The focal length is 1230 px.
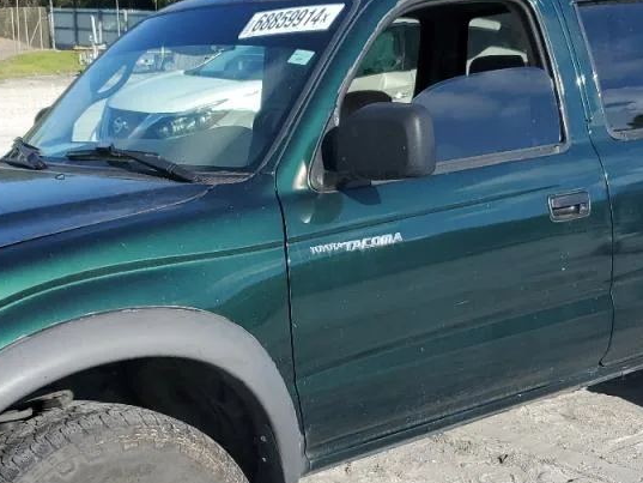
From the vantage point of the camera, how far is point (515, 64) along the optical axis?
4151mm

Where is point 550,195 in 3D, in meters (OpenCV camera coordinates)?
(0.73, -0.14, 3.93)

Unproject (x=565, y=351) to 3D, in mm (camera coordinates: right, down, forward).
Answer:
(809, 365, 4064)

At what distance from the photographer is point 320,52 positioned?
11.9 ft

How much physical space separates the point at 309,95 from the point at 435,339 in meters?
0.82

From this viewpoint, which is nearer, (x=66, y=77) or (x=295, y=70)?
(x=295, y=70)

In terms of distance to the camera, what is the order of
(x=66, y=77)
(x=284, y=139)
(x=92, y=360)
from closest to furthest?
(x=92, y=360)
(x=284, y=139)
(x=66, y=77)

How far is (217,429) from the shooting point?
350 cm

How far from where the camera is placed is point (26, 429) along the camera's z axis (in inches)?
116

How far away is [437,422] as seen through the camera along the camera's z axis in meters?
3.81

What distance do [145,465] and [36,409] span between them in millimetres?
390

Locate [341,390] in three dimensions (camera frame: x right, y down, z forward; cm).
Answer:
(6, 43, 351)

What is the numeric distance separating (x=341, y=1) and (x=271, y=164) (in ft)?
2.14

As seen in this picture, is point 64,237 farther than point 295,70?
No

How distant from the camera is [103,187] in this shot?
138 inches

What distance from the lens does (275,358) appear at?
334cm

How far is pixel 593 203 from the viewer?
4037 millimetres

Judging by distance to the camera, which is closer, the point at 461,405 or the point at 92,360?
the point at 92,360

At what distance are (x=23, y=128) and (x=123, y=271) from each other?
57.2ft

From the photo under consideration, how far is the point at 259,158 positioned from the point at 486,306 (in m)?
0.87

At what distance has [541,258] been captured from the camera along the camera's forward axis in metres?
3.90

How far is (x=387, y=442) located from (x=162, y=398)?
0.71 m

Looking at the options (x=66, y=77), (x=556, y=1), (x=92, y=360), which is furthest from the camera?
(x=66, y=77)
